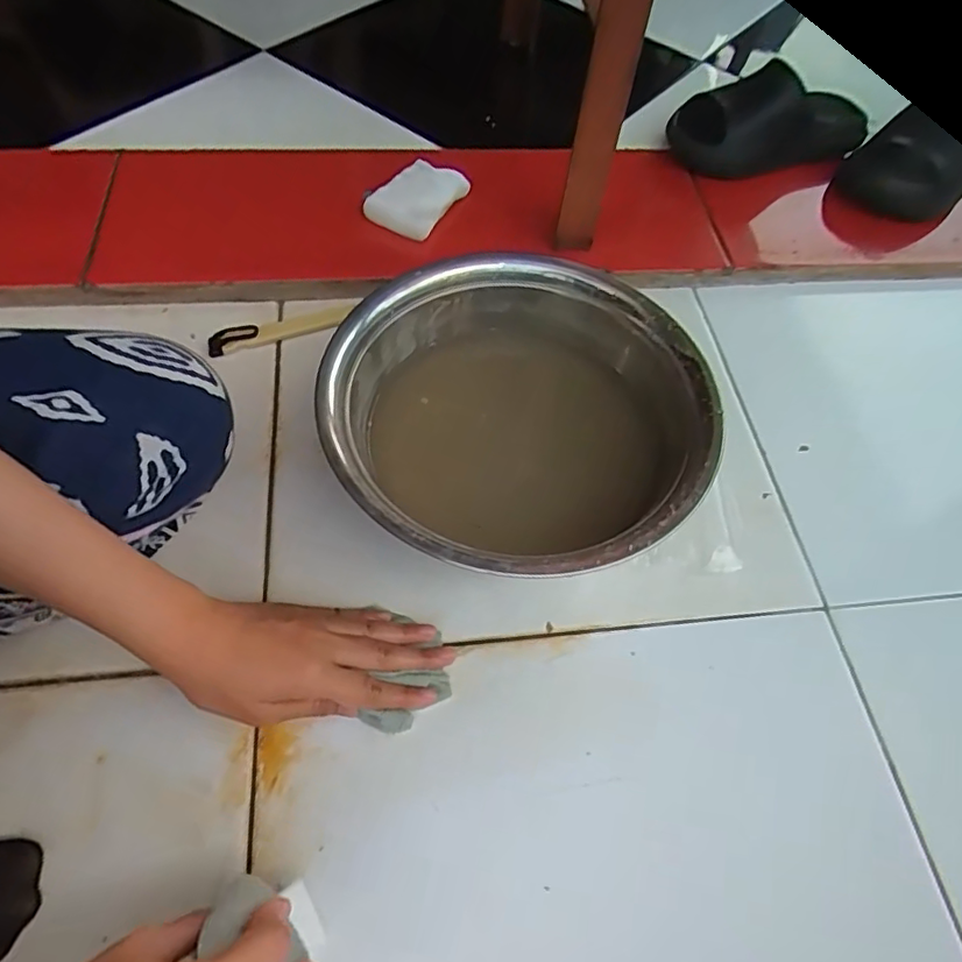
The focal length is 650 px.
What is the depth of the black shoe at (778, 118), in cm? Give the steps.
Edge pixels: (669, 151), (863, 113)
Actual size parallel to the image plane ≈ 22.8 cm
Apparent size = √((863 - 669)² + (151 - 113)²) = 198 px
Depth = focal length × actual size / apparent size = 650 × 22.8 / 198 = 74.8 cm
